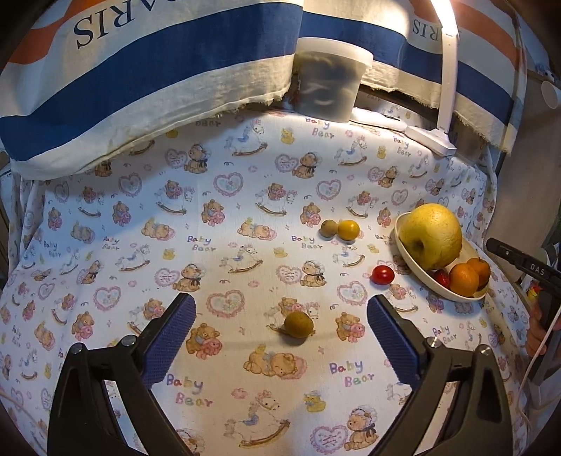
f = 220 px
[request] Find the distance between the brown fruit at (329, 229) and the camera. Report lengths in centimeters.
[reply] 27.7
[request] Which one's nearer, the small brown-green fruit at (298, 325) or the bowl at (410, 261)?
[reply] small brown-green fruit
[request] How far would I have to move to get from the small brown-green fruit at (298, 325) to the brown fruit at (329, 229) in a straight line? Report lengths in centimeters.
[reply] 14.9
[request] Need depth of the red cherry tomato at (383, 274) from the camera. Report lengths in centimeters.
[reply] 22.0
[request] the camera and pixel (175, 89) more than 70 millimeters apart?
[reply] yes
